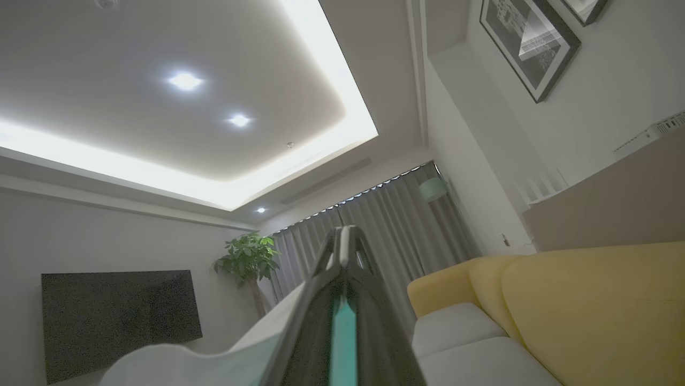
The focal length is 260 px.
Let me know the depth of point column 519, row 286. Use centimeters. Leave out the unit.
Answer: 101.7
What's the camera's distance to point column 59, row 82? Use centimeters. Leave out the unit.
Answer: 158.5
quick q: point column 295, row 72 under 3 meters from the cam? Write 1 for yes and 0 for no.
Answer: 1
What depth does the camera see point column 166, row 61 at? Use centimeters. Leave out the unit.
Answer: 171.4
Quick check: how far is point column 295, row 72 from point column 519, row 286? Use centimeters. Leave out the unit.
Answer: 207.6
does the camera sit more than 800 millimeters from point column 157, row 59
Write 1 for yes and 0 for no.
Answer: 1
